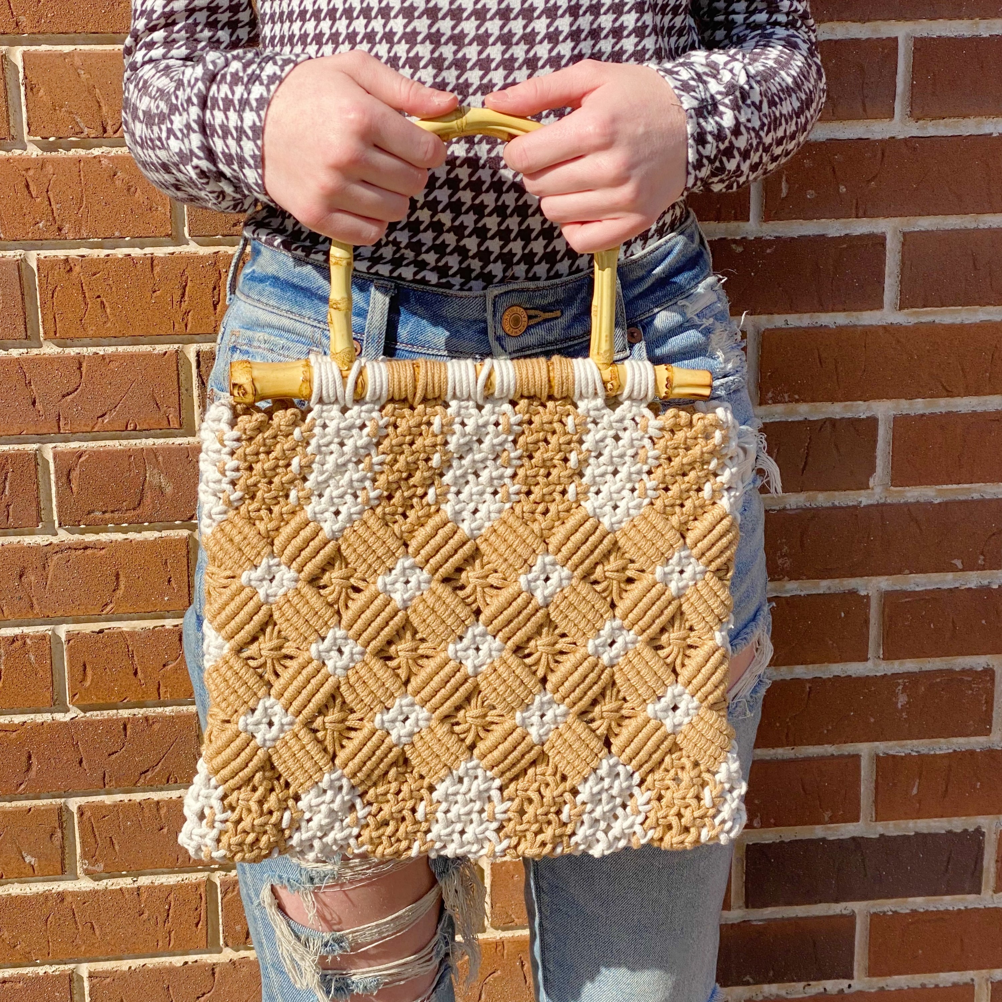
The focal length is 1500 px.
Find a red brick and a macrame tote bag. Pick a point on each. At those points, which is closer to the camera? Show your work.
Red brick: pixel (878, 707), depth ≈ 126.8 cm
Macrame tote bag: pixel (465, 601), depth ≈ 86.2 cm
Comparison: 86.2 < 126.8
Closer: macrame tote bag
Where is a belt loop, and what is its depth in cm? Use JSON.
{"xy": [377, 320], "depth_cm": 87.1}
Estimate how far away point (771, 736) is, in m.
1.268
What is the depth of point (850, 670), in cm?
125.7
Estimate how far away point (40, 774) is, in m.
1.211
